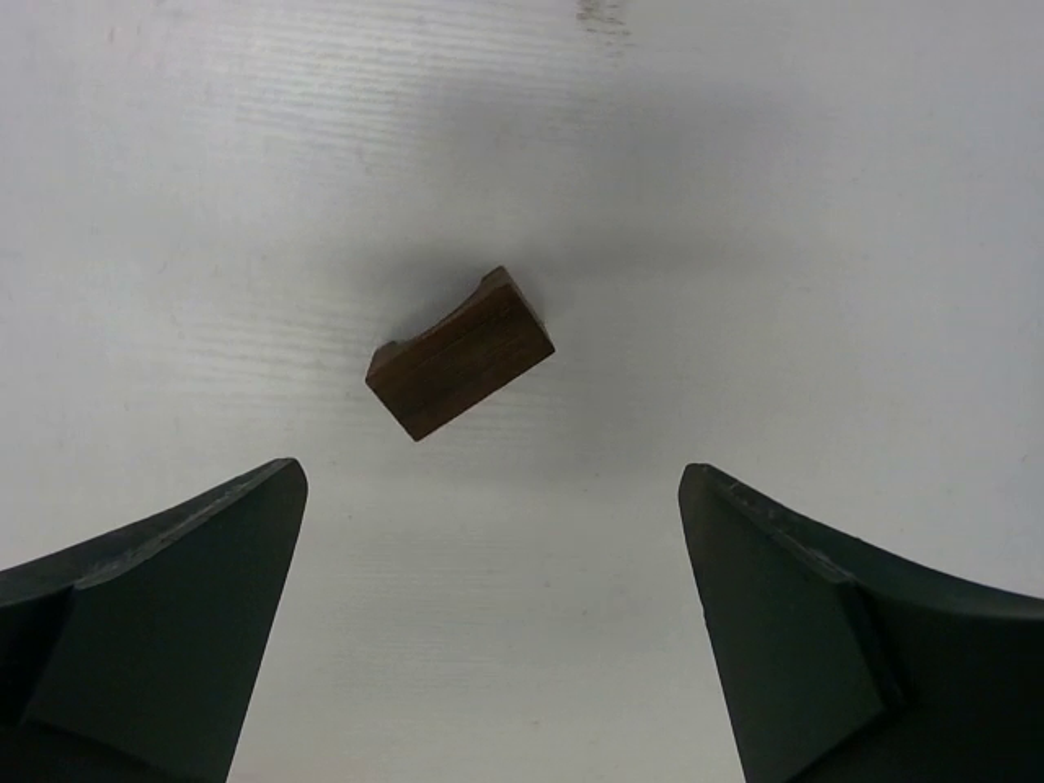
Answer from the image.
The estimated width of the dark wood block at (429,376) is 0.029m.
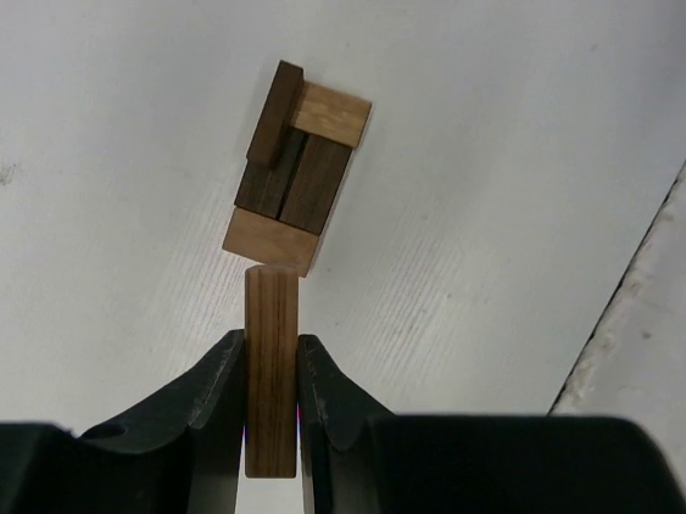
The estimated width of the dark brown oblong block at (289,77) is 0.018m.
